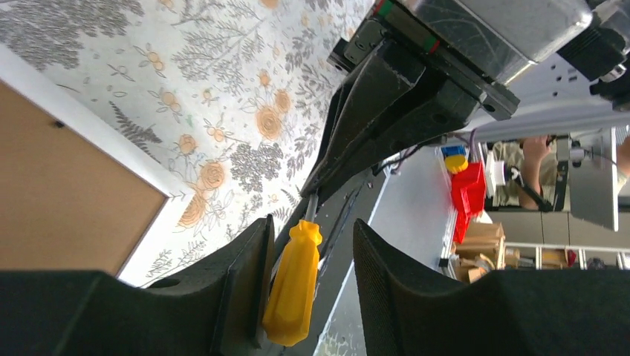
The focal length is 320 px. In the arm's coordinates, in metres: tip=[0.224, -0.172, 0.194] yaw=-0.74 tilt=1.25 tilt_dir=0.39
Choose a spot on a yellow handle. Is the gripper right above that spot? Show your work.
Yellow handle: pixel (290, 307)
Going straight down, the gripper lands at: (148, 225)
Gap right in the image ≈ -0.021 m (as if seen from straight overhead; perspective puts the point's pixel right of the landing spot)
Gap up in the image ≈ -0.034 m
Image right, in the arm's axes = (cos(yaw), sin(yaw)) = (cos(-0.74), sin(-0.74)) = (0.738, -0.674)
Image up, in the arm's axes = (-sin(yaw), cos(yaw)) = (0.674, 0.738)
Move = gap right × image right + gap up × image up = -0.021 × (0.738, -0.674) + (-0.034) × (0.674, 0.738) = (-0.038, -0.011) m
Goal = tip + move = (0.224, -0.172) + (-0.038, -0.011) = (0.186, -0.183) m
Length of the move = √((-0.038)² + (-0.011)²) = 0.040 m
Lined up (within 0.02 m)? 0.040 ≥ 0.02, so no
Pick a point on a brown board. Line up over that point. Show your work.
Brown board: pixel (79, 211)
Going straight down, the gripper lands at: (148, 225)
Gap right in the image ≈ -0.046 m
Gap up in the image ≈ 0.008 m
Image right, in the arm's axes = (cos(yaw), sin(yaw)) = (cos(-0.74), sin(-0.74)) = (0.738, -0.674)
Image up, in the arm's axes = (-sin(yaw), cos(yaw)) = (0.674, 0.738)
Move = gap right × image right + gap up × image up = -0.046 × (0.738, -0.674) + 0.008 × (0.674, 0.738) = (-0.029, 0.037) m
Goal = tip + move = (0.224, -0.172) + (-0.029, 0.037) = (0.195, -0.135) m
Length of the move = √((-0.029)² + 0.037²) = 0.047 m
Lined up before the move (within 0.02 m)? 0.047 ≥ 0.02, so no
